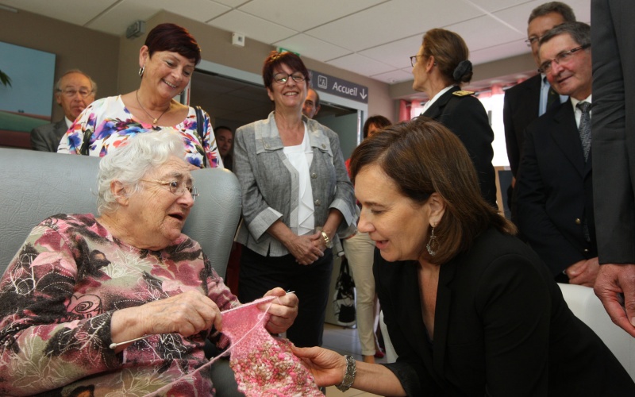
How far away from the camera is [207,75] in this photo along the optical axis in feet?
15.6

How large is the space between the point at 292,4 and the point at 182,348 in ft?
11.7

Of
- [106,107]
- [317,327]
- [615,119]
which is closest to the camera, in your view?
[615,119]

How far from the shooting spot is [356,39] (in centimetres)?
498

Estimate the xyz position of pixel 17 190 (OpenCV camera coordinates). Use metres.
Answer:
(-0.84, -0.02, 1.35)

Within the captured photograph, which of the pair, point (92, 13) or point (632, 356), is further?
point (92, 13)

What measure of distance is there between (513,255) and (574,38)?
1206 mm

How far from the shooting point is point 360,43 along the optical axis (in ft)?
16.7

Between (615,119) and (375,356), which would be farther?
(375,356)

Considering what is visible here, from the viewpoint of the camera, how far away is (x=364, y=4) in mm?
4141

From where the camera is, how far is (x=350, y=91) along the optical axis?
600cm

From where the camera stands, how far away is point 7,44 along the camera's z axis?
4137 mm

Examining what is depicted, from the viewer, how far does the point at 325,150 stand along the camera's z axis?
7.42ft

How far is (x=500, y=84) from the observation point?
5961 mm

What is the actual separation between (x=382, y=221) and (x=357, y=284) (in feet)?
6.94

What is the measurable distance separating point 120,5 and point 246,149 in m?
2.87

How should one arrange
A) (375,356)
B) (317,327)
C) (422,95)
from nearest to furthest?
1. (317,327)
2. (375,356)
3. (422,95)

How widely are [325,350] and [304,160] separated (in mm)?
1144

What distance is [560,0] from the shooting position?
410 centimetres

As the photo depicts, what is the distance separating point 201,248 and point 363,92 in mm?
5069

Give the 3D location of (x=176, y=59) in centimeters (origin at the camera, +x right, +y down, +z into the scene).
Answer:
(-57, -56, 195)

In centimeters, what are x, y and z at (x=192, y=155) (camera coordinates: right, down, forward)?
(-47, -16, 183)

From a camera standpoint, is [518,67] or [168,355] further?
[518,67]
